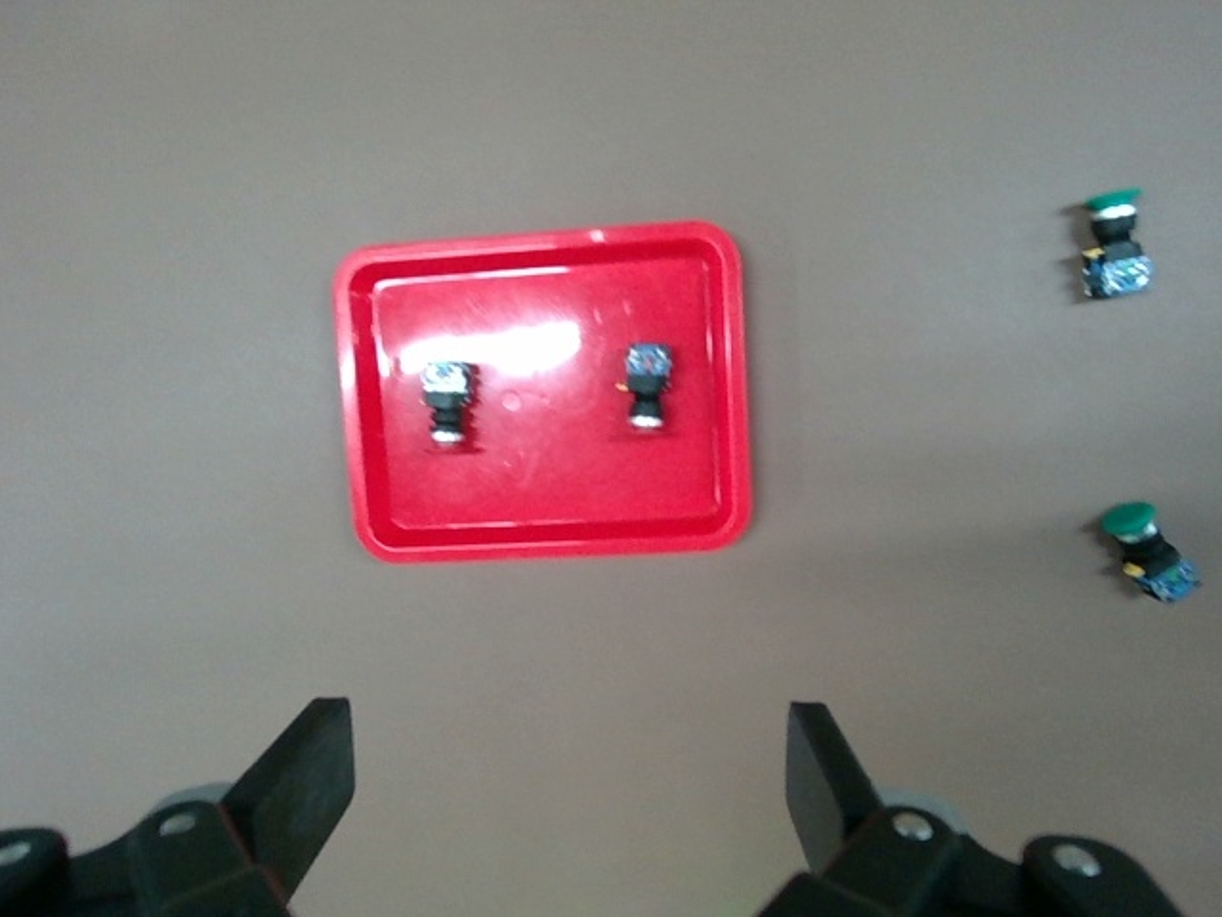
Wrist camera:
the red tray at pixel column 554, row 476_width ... 33.2 cm
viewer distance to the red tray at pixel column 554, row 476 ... 63.9 cm
